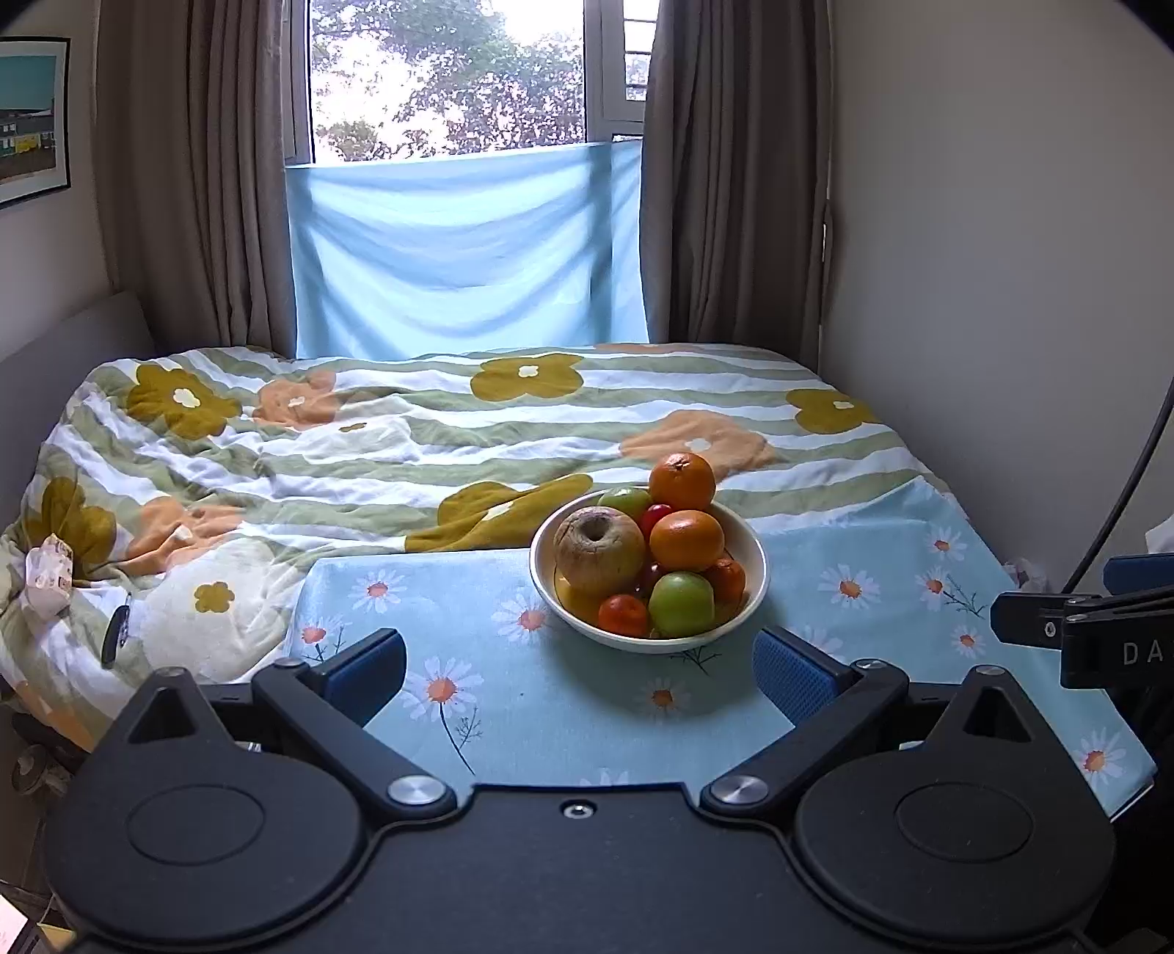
the on-screen vertical direction for getting the brownish apple at (599, 551) to the blue daisy-print cloth at (514, 705) is down
In the image, the blue daisy-print cloth at (514, 705) is, relative to the white bowl at (756, 566), on the left.
Given the location of the brownish apple at (599, 551), the move that brings the white bowl at (756, 566) there in camera terms is 137 mm left, 17 mm up and 33 mm back.
Measured along the camera's axes, the move that sends the green apple at (683, 604) to where the brownish apple at (599, 551) is comes to 60 mm left, 37 mm up and 28 mm forward.
